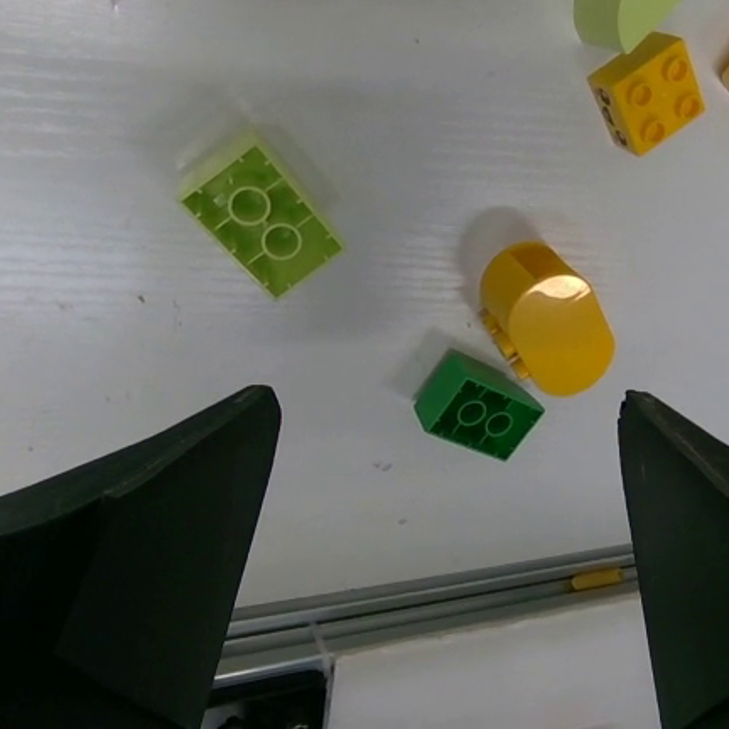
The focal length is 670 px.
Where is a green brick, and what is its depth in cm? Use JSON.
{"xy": [469, 404], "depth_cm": 28.4}
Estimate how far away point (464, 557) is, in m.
0.36
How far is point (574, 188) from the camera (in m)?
0.27
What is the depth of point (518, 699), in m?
0.45
